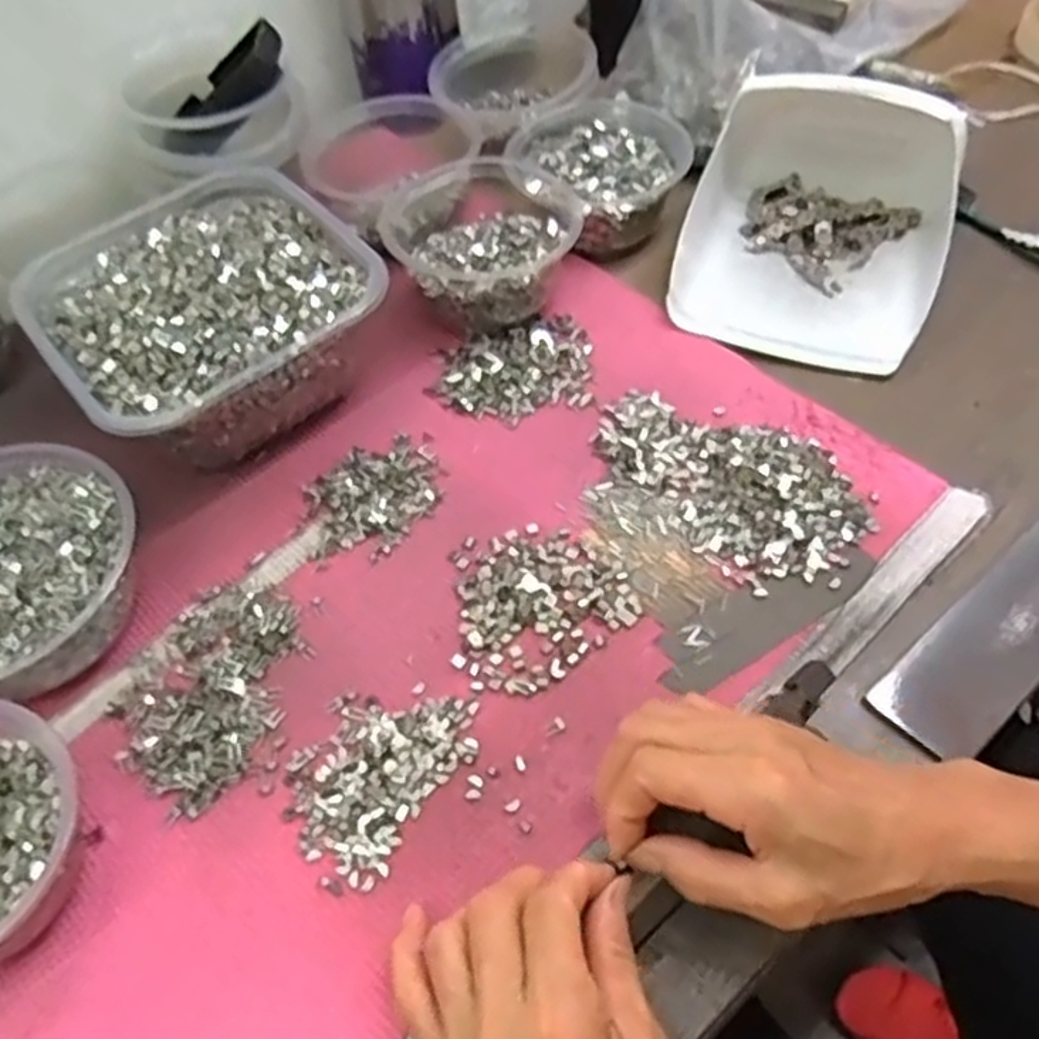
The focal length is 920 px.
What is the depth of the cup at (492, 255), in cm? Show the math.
Edge pixels: (376, 224), (583, 223)
Actual size ~ 12.9 cm
Size in pixels = sqrt((583 - 376)**2 + (224 - 223)**2) = 207 px
Depth = focal length * actual size / size in pixels = 920 * 12.9 / 207 = 57.3 cm
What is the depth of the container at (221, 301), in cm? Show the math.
Edge pixels: (75, 404), (361, 239)
Actual size ~ 19.3 cm
Size in pixels = sqrt((361 - 75)**2 + (404 - 239)**2) = 330 px
Depth = focal length * actual size / size in pixels = 920 * 19.3 / 330 = 53.8 cm
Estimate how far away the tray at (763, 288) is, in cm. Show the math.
Edge pixels: (855, 77), (784, 360)
Actual size ~ 17.5 cm
Size in pixels = sqrt((855 - 784)**2 + (360 - 77)**2) = 292 px
Depth = focal length * actual size / size in pixels = 920 * 17.5 / 292 = 55.1 cm
